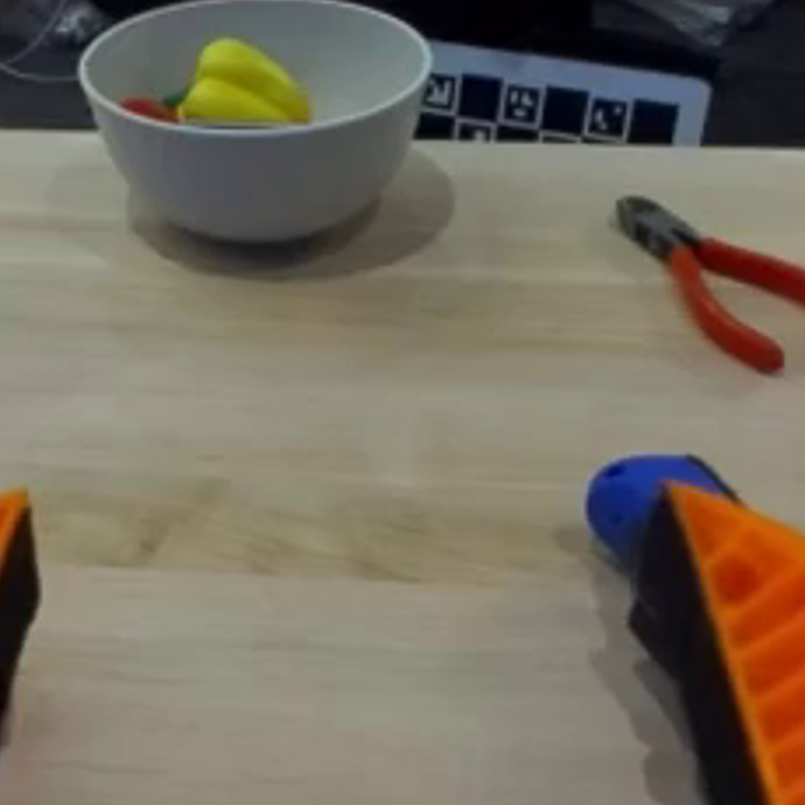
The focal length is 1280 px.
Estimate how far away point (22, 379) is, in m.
0.492
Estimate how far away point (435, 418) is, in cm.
47.1
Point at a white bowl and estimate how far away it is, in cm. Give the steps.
Location: (243, 183)
Edge pixels: (96, 119), (414, 119)
Size in pixels = 414 − 96 = 318 px
True size ≈ 13.0 cm
Depth = focal length × true size ÷ size in pixels = 1280 × 13.0 ÷ 318 = 52.3 cm
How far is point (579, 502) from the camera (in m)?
0.436
